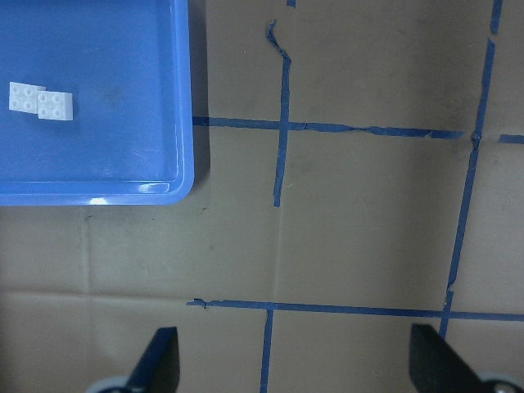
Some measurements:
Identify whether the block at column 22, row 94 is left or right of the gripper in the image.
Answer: left
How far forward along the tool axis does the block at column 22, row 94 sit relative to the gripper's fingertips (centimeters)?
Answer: 30 centimeters along the approach axis.
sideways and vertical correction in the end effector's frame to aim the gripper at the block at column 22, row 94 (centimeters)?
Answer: It's 29 centimeters to the left and 14 centimeters up.
